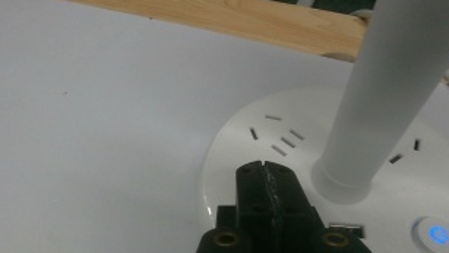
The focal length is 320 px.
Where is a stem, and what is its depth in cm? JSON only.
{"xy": [389, 85], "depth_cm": 8.1}
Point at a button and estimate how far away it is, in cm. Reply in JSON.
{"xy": [438, 234], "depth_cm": 11.6}
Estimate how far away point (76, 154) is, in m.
0.17
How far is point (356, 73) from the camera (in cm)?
8.9
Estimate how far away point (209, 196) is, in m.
0.13
